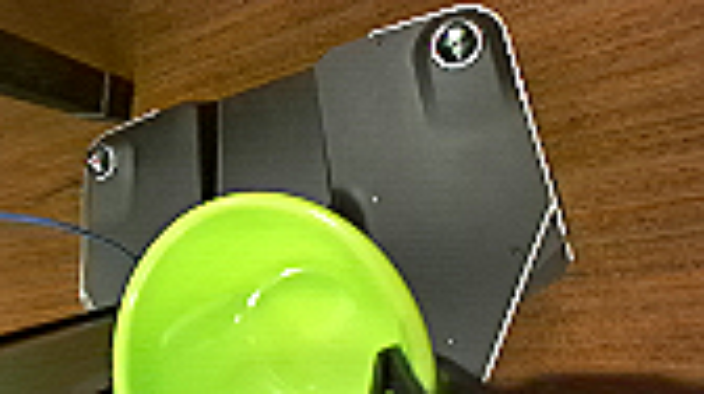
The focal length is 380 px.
Input: Does the yellow-green bowl at (261, 303) lie beyond 29 cm of the camera?
a: Yes
b: No
Output: b: No
Input: I need to know: is the spot at (299, 186) nearer the camera than the spot at (484, 60) is?
a: No
b: Yes
Output: a: No
Input: What depth does the camera see the spot at (56, 102) at?
a: 85.6 cm
b: 46.9 cm
Output: a: 85.6 cm
Input: Farther one, the spot at (132, 375) or the spot at (492, 349)?
a: the spot at (132, 375)
b: the spot at (492, 349)
Output: b: the spot at (492, 349)
Input: From the camera's point of view, which is nearer: the spot at (165, 316) or the spot at (463, 18)?
a: the spot at (165, 316)
b: the spot at (463, 18)
Output: a: the spot at (165, 316)
Input: What's the as-the-crow-flies distance from the yellow-green bowl at (261, 303) to the spot at (463, 18)?
a: 38.6 cm
b: 23.9 cm
c: 9.2 cm
d: 14.8 cm
Output: a: 38.6 cm
